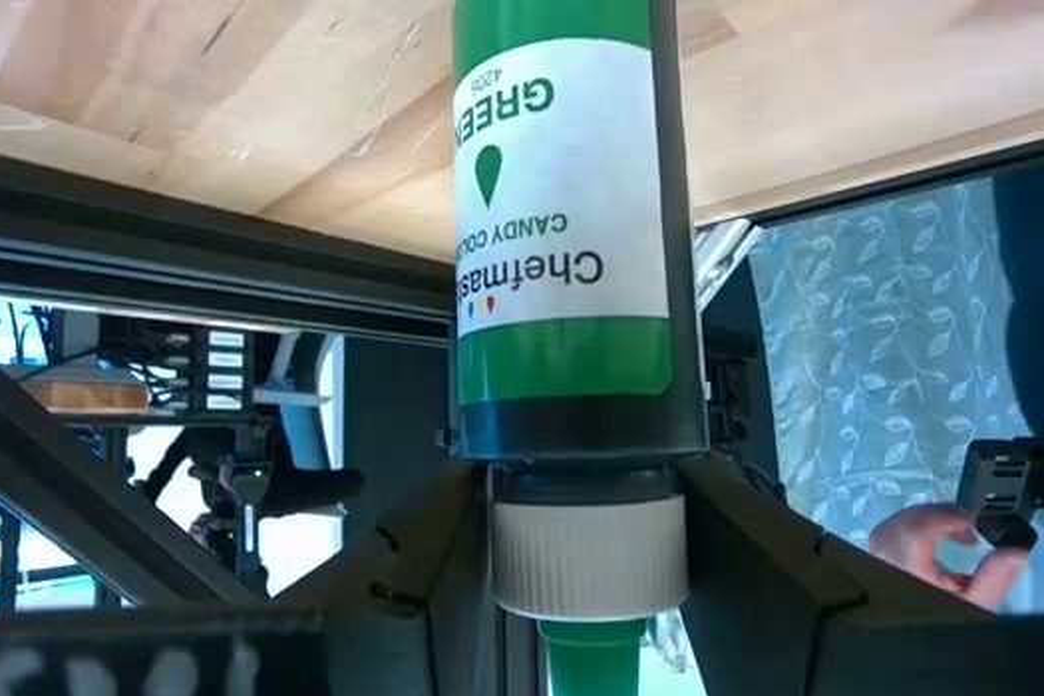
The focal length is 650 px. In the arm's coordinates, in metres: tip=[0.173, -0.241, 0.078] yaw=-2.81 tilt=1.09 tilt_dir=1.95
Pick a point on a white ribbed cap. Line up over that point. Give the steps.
White ribbed cap: at (589, 557)
Where the gripper would land: (535, 41)
Gap right in the picture ≈ -0.003 m
Gap up in the picture ≈ 0.025 m, after correcting for the viewing angle (in raw pixels, the point is below the landing spot)
Picture right, in the arm's axes = (cos(yaw), sin(yaw)) = (cos(-2.81), sin(-2.81)) = (-0.946, -0.326)
Picture up, in the arm's axes = (-sin(yaw), cos(yaw)) = (0.326, -0.946)
Move = gap right × picture right + gap up × picture up = -0.003 × (-0.946, -0.326) + 0.025 × (0.326, -0.946) = (0.011, -0.023) m
New position = tip + move = (0.173, -0.241) + (0.011, -0.023) = (0.184, -0.264) m
Length of the move = √(0.011² + (-0.023)²) = 0.025 m
Lined up before moving (within 0.02 m)? 0.025 ≥ 0.02, so no
